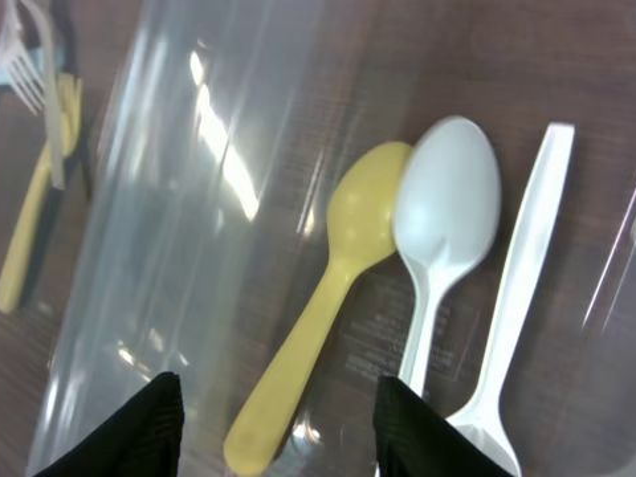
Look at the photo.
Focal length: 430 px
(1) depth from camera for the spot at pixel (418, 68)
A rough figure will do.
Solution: 18 cm
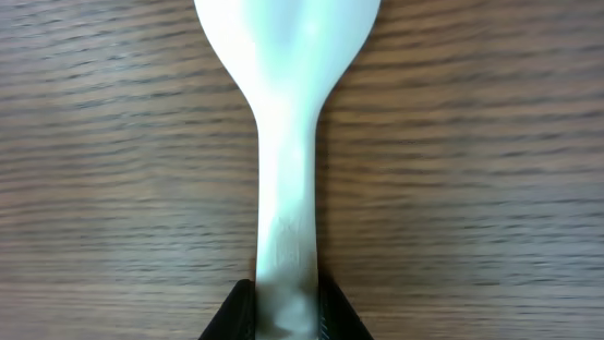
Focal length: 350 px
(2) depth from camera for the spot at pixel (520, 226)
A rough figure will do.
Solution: 8 cm
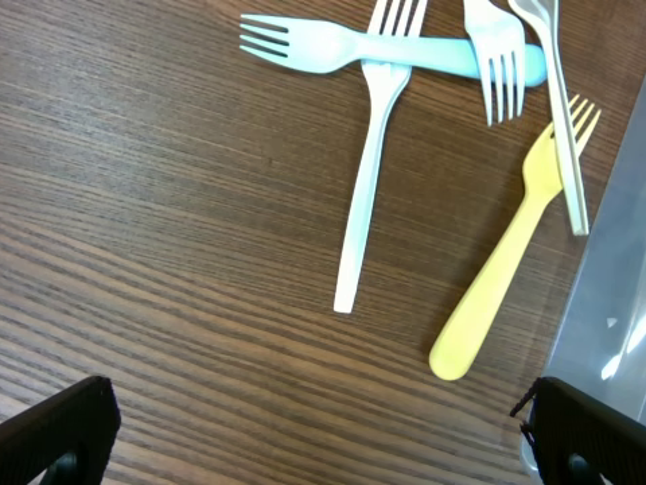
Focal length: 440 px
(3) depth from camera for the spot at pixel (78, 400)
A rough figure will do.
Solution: 8 cm
